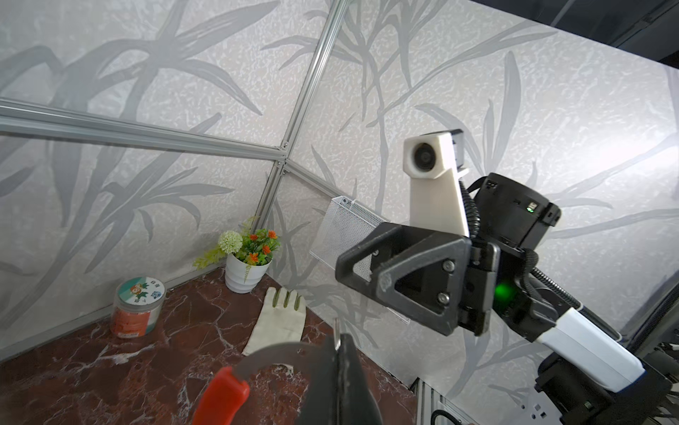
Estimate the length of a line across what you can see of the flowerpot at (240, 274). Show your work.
True span ≈ 10.3 cm
Edge pixels: (225, 271), (261, 278)
Apparent span = √((261 - 225)² + (278 - 271)²) = 37 px
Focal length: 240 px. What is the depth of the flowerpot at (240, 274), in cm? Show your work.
Distance from the camera = focal length × true span / apparent span = 240 × 10.3 / 37 = 66.8 cm
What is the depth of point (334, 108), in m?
0.762
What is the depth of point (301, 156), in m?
0.821
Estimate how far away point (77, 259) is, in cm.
45.2
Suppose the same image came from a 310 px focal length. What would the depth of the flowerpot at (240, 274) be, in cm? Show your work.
Distance from the camera = focal length × true span / apparent span = 310 × 10.3 / 37 = 86.3 cm
